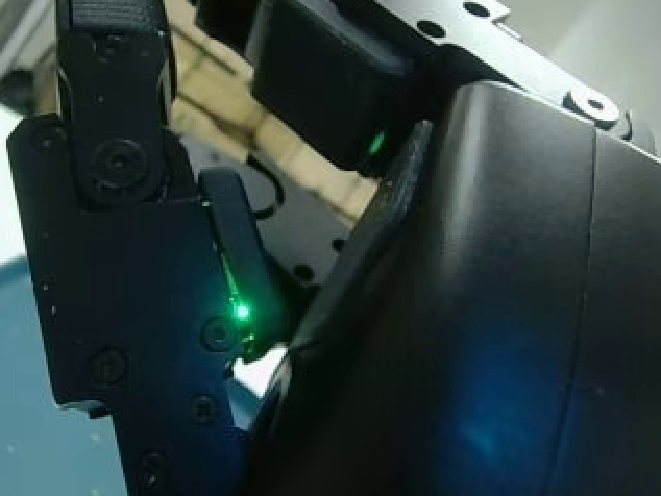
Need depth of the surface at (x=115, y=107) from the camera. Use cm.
7.8 cm.

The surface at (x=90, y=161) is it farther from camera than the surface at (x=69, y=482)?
No.

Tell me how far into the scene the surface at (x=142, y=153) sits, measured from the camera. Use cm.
7.9 cm.

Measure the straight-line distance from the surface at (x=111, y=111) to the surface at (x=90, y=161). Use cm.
0.7 cm.

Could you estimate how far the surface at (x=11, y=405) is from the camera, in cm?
23.7 cm.

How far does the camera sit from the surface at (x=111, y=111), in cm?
7.8 cm.

